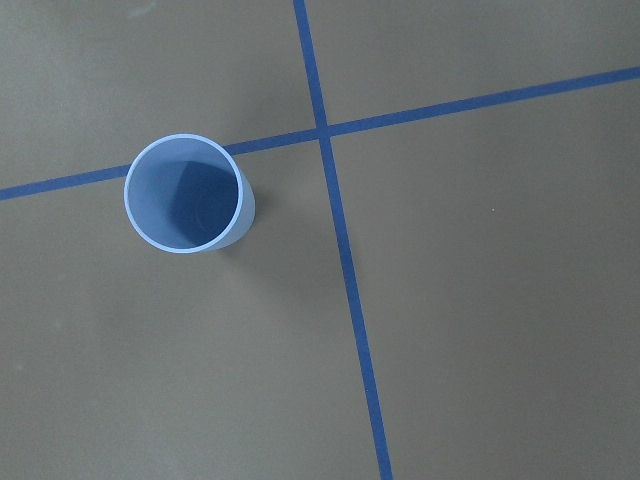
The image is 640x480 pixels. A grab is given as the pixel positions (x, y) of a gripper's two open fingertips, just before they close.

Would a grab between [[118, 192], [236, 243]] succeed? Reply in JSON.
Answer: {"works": true}

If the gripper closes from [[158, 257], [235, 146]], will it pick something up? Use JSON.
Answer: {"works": true}

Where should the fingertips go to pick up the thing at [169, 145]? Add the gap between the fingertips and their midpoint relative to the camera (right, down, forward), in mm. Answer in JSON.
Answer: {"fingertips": [[161, 257], [212, 132]], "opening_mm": 90, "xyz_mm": [-89, -32, 310]}

